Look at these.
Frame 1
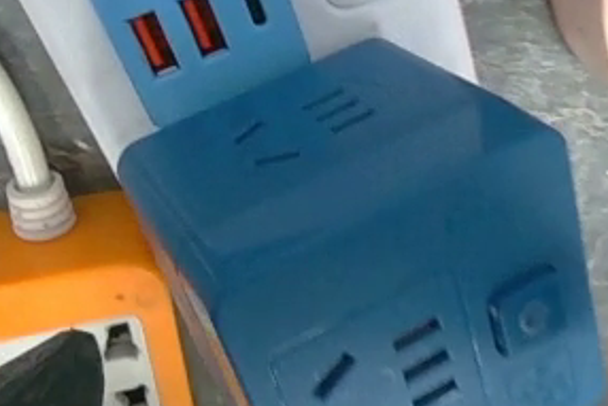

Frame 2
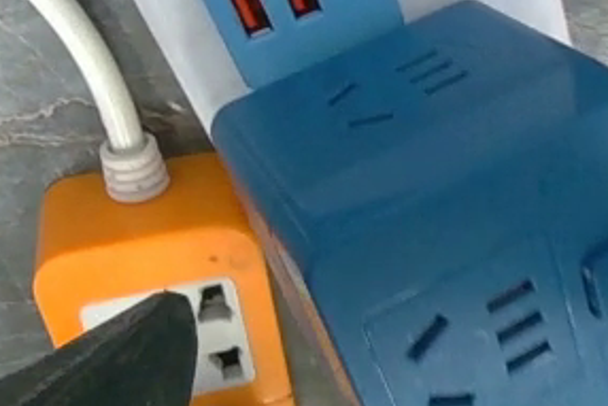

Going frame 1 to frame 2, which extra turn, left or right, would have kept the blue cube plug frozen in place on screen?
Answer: right
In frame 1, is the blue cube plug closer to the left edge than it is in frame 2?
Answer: yes
